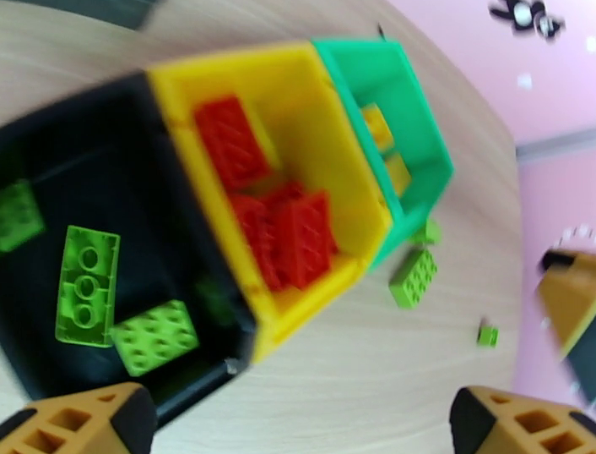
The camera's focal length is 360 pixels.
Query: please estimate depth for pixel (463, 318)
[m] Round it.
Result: 0.45 m.
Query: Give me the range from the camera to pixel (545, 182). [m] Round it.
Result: 0.70 m.
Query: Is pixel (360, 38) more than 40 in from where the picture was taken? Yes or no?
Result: No.
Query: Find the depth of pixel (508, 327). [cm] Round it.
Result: 56 cm.
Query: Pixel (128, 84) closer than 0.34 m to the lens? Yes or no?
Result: Yes.
